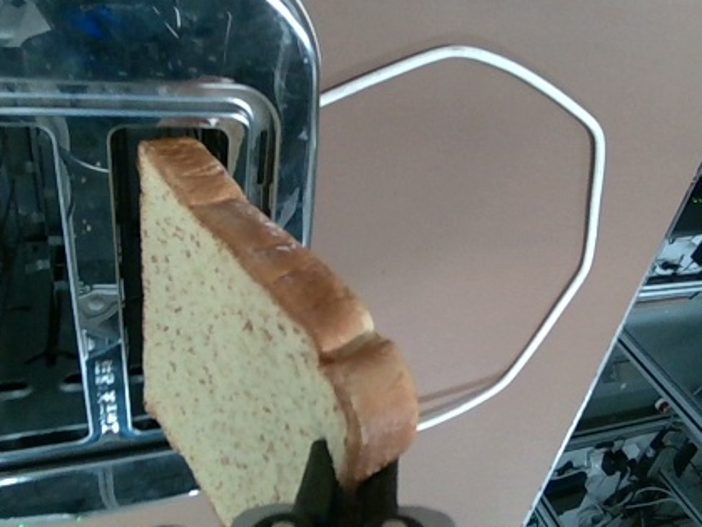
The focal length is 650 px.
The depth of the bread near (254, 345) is 6.4 inches.
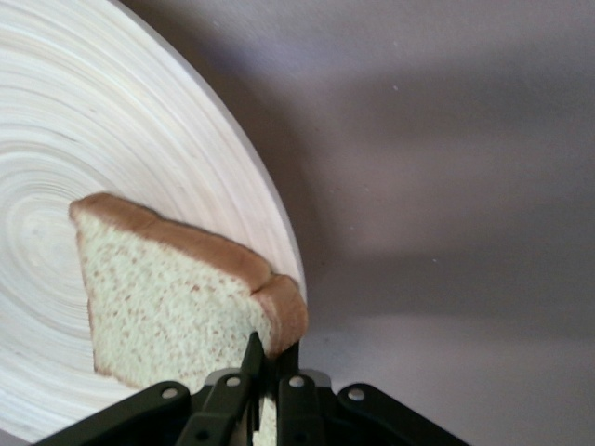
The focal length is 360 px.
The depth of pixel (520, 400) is 8.1 inches.
